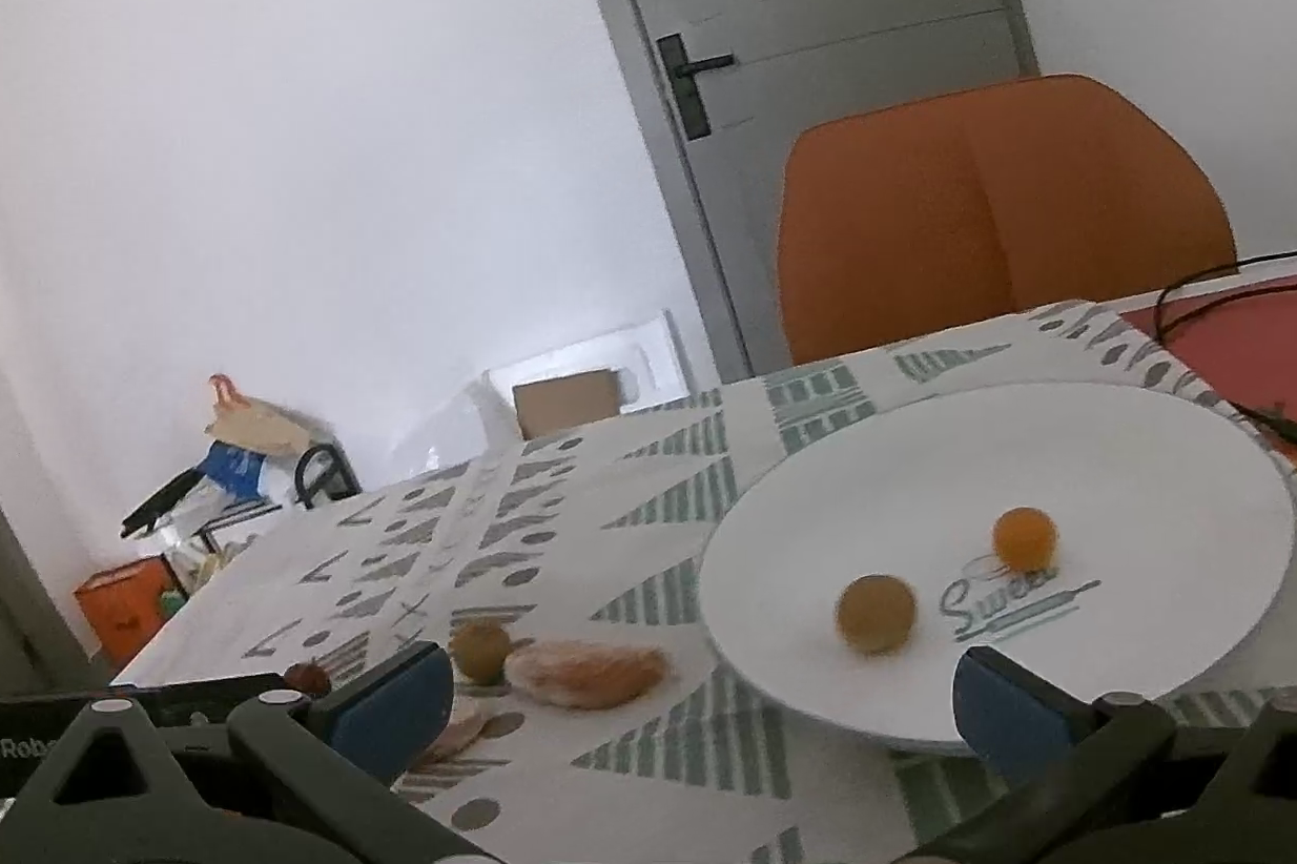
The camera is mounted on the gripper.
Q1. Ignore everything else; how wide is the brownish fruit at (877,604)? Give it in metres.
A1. 0.026 m

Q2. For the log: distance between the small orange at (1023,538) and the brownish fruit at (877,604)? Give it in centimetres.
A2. 5.9 cm

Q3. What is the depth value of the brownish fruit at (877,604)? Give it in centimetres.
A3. 24.5 cm

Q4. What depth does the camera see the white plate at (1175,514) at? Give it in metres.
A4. 0.240 m

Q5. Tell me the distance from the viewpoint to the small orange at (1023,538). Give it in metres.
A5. 0.254 m

